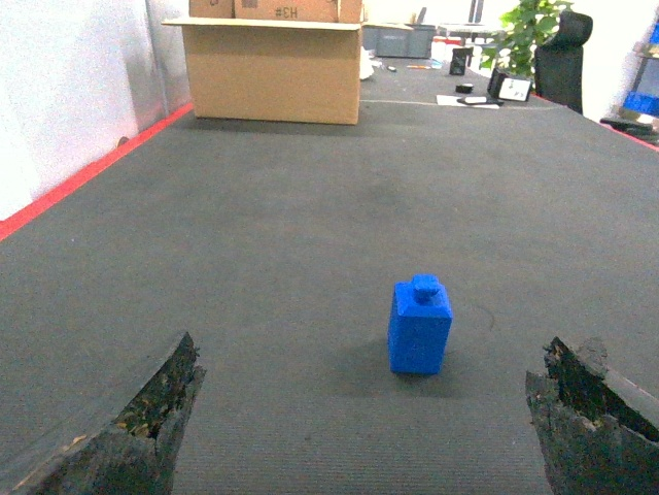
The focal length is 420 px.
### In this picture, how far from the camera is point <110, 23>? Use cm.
90.2 cm

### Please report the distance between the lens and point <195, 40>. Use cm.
106.2 cm

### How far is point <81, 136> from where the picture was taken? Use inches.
32.1 in

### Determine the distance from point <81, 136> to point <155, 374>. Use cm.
91.0 cm

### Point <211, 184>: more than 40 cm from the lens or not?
Yes

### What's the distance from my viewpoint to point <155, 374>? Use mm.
81 mm

